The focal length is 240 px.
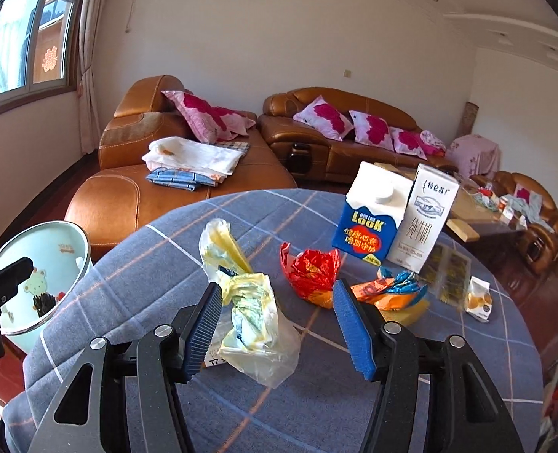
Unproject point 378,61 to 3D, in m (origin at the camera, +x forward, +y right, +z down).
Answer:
(2.224, 1.261, -2.069)

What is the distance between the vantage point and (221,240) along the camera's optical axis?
0.565ft

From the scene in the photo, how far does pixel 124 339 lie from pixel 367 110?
274.6cm

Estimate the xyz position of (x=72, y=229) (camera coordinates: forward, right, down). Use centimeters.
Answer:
(25.6, -31.4, 0.5)

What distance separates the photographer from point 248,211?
0.33 m

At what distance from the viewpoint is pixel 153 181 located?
0.81 m

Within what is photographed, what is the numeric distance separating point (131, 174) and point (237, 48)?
1945mm

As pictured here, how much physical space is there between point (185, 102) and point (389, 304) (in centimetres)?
145.8

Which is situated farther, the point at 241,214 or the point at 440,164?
the point at 440,164

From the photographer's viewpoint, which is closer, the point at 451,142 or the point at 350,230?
the point at 350,230

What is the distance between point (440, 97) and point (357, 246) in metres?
3.92

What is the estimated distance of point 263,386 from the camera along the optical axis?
146mm

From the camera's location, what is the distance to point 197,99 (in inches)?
50.25

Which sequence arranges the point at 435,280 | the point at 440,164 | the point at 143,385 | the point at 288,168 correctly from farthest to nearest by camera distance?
the point at 440,164 > the point at 288,168 > the point at 435,280 > the point at 143,385

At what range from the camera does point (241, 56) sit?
197.8 centimetres

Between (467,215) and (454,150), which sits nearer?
(467,215)

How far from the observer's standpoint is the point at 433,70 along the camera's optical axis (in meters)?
2.35

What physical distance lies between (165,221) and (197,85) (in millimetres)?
2403

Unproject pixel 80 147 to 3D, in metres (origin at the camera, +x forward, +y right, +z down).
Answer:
(1.699, -2.074, -0.832)

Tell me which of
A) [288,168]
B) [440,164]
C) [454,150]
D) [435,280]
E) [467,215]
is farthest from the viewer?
[454,150]

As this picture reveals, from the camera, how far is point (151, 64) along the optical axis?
1.75m

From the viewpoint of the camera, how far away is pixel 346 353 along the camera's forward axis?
0.18 metres

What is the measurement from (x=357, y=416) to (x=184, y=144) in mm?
1186
